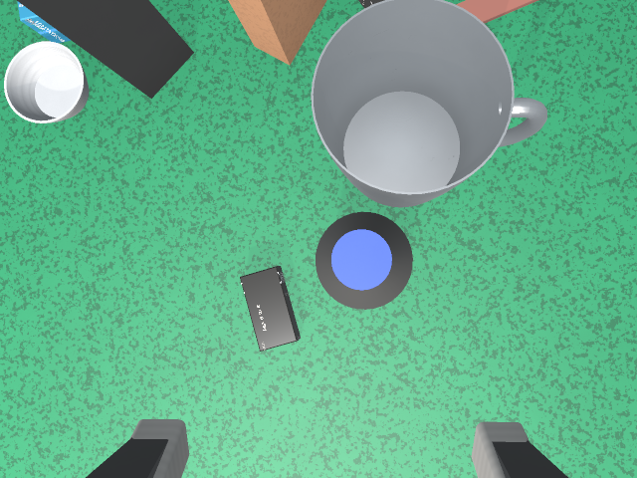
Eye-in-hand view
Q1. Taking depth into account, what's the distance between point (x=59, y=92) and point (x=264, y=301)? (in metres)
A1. 0.226 m

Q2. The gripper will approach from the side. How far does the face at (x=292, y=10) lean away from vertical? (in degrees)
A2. 0°

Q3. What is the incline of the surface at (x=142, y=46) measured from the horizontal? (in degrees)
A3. 90°

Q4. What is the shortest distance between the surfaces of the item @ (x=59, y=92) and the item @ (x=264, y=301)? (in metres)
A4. 0.171 m

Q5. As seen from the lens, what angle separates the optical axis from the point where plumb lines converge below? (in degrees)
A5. 8°

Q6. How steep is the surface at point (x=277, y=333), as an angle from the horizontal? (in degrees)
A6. 0°

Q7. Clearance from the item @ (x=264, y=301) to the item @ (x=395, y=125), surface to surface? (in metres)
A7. 0.078 m

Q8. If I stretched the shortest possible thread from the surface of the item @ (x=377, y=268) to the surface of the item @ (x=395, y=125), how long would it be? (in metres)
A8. 0.009 m

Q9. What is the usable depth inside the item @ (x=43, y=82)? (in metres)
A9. 0.019 m

